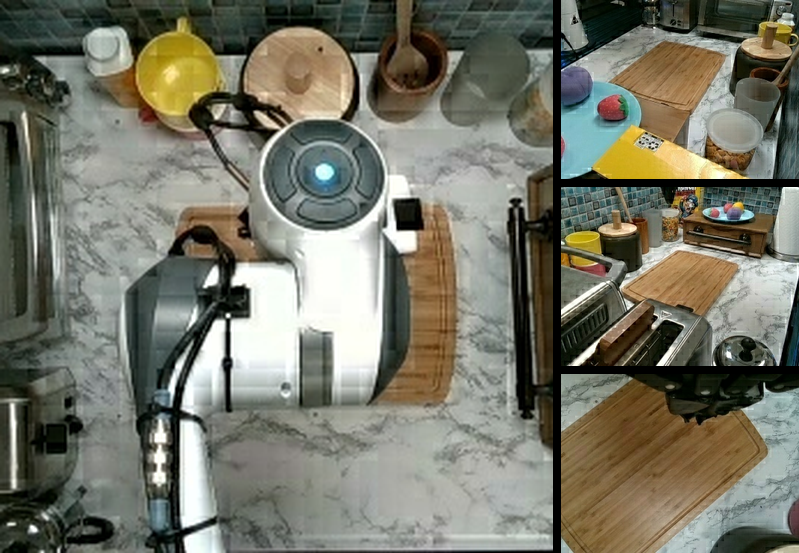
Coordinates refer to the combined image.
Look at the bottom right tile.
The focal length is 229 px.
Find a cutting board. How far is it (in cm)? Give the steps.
Pixel: (641, 475)
Endpoints: (599, 404), (688, 522)
Apparent span = √((688 − 599)² + (522 − 404)²) = 148 px
Physical span ≈ 29.8 cm
Depth = focal length × physical span / apparent span = 229 × 29.8 / 148 = 46.1 cm
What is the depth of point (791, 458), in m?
0.462
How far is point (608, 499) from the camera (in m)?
0.438
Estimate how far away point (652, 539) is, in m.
0.429
